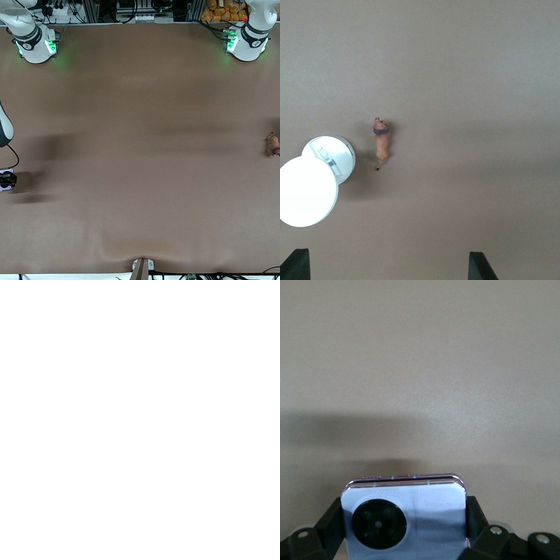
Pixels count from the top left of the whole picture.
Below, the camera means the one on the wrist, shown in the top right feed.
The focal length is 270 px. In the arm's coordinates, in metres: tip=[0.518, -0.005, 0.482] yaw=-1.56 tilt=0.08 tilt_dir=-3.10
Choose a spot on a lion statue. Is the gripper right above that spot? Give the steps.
Lion statue: pixel (382, 139)
Spot straight below the gripper: (401, 157)
Offset right in the image ~ -0.038 m
Offset up in the image ~ 0.047 m
Image right, in the arm's axes = (cos(yaw), sin(yaw)) = (cos(-1.56), sin(-1.56)) = (0.011, -1.000)
Image up, in the arm's axes = (-sin(yaw), cos(yaw)) = (1.000, 0.011)
Move = offset right * image right + offset up * image up = -0.038 * (0.011, -1.000) + 0.047 * (1.000, 0.011) = (0.047, 0.039) m
Goal = tip + move = (0.518, -0.005) + (0.047, 0.039) = (0.565, 0.034) m
Length of the move = sqrt(0.047**2 + 0.039**2) = 0.061 m
Lined up (within 0.02 m)? 0.061 >= 0.02, so no
